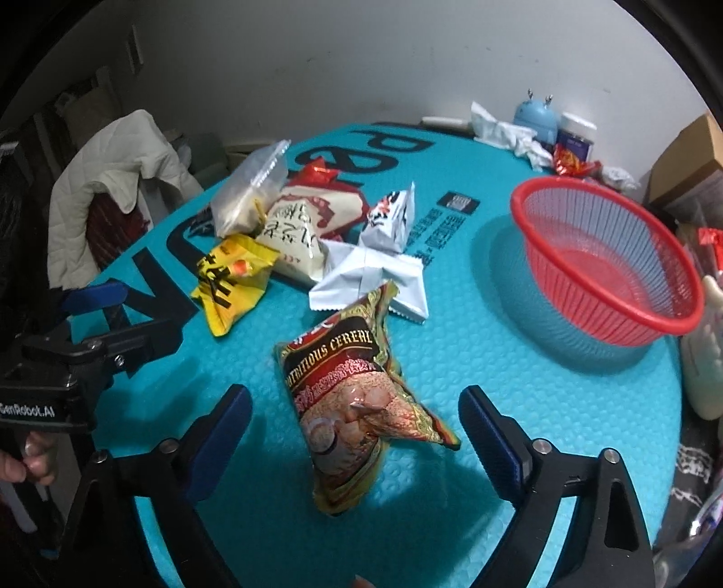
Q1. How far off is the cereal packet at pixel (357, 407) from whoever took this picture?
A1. 9.3 centimetres

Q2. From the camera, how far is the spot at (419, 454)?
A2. 12.2 centimetres

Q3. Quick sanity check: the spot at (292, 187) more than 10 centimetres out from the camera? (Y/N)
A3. Y

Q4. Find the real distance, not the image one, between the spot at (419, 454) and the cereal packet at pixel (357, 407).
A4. 5.6 centimetres

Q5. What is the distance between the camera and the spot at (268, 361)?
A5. 16.5 centimetres

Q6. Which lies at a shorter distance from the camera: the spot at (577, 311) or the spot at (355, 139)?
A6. the spot at (577, 311)

